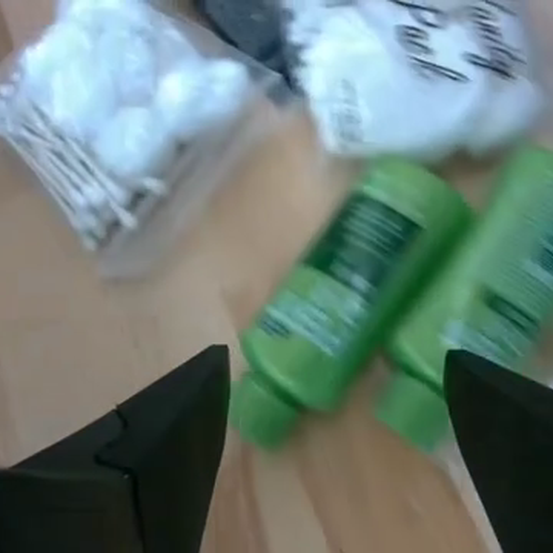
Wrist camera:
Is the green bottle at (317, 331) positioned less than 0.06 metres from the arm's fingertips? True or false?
true
